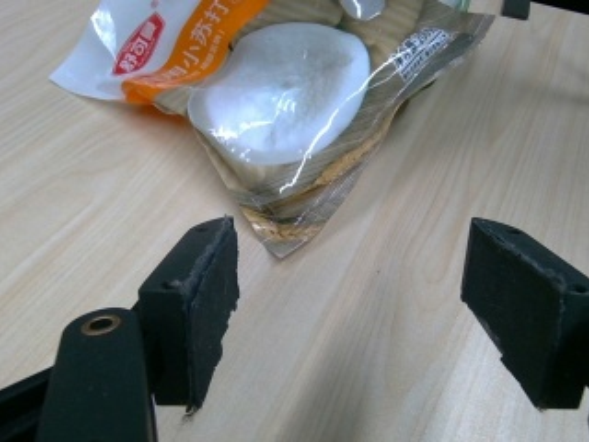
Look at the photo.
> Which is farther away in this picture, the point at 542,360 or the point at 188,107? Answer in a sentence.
Of the point at 542,360 and the point at 188,107, the one with the larger depth is the point at 188,107.
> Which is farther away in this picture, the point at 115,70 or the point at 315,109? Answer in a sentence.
Of the point at 115,70 and the point at 315,109, the one with the larger depth is the point at 115,70.
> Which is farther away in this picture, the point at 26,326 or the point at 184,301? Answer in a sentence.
Of the point at 26,326 and the point at 184,301, the one with the larger depth is the point at 26,326.
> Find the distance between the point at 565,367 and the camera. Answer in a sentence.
The point at 565,367 has a depth from the camera of 6.9 centimeters.
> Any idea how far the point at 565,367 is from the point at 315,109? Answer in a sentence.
The vector from the point at 565,367 to the point at 315,109 has a length of 14.2 centimeters.
